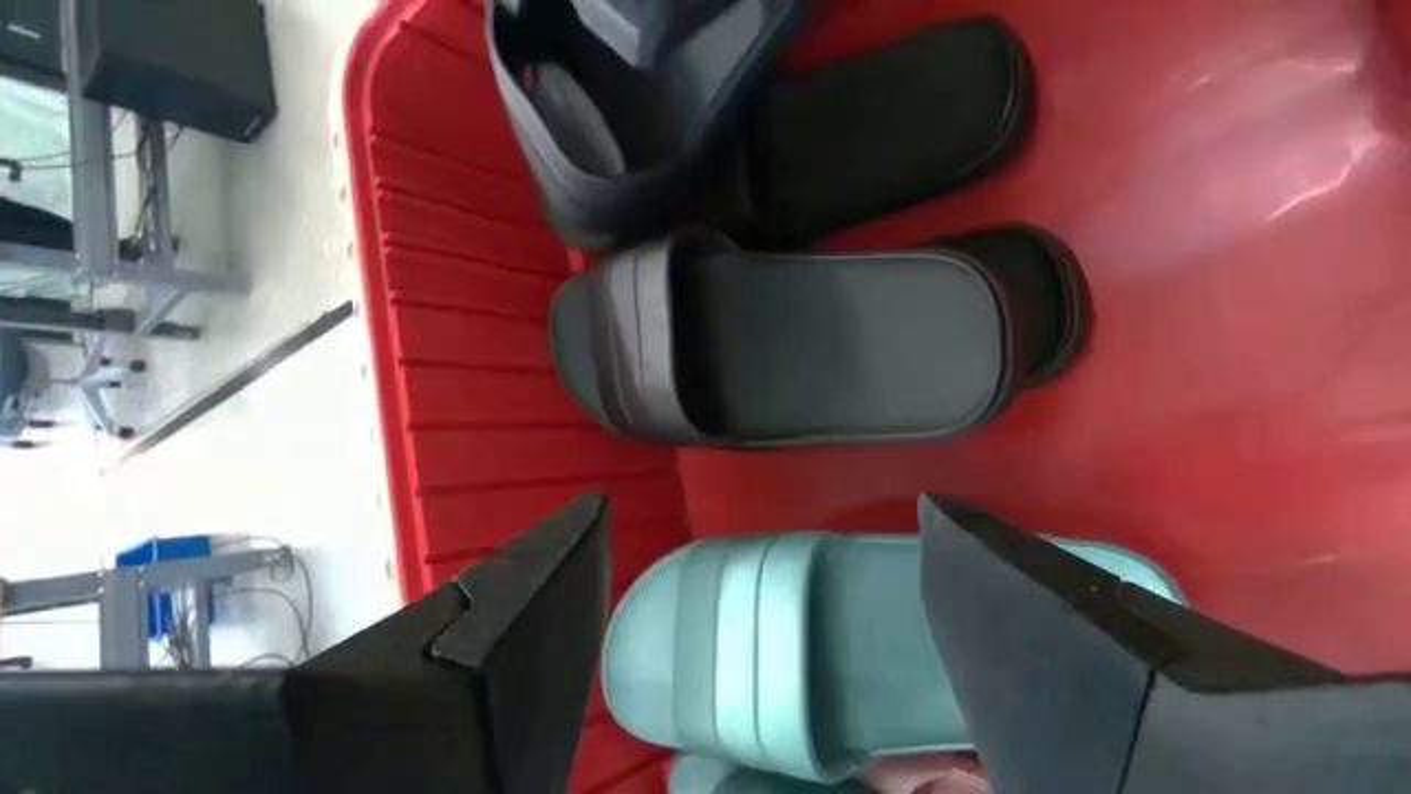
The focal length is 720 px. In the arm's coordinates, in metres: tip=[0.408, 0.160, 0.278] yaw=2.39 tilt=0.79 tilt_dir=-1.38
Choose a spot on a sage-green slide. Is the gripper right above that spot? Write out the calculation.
Sage-green slide: at (860, 642)
Going straight down, the gripper lands at: (1119, 485)
Offset right in the picture ≈ -0.084 m
Offset up in the picture ≈ -0.065 m
Picture right, in the arm's axes = (cos(yaw), sin(yaw)) = (cos(2.39), sin(2.39)) = (-0.731, 0.683)
Picture up, in the arm's axes = (-sin(yaw), cos(yaw)) = (-0.683, -0.731)
Move = offset right · picture right + offset up · picture up = -0.084 · (-0.731, 0.683) + (-0.065) · (-0.683, -0.731) = (0.106, -0.010) m
Target = tip + move = (0.408, 0.160) + (0.106, -0.010) = (0.514, 0.150) m
Length of the move = √(0.106² + (-0.010)²) = 0.106 m
Lined up (within 0.02 m)? 0.106 ≥ 0.02, so no
